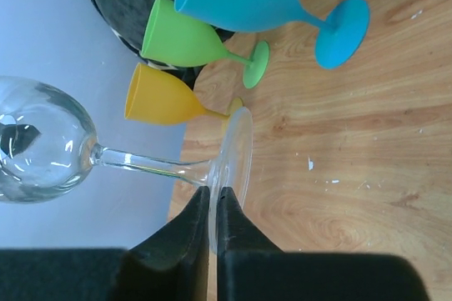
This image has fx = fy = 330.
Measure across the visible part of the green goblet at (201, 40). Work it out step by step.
Actual size: about 18.1 cm
Endpoints: (147, 25), (267, 60)
Size in pixels = sqrt((267 - 147)^2 + (60 - 25)^2) = 125 px
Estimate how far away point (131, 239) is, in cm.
78.2
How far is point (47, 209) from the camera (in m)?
0.702
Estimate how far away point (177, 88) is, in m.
0.463
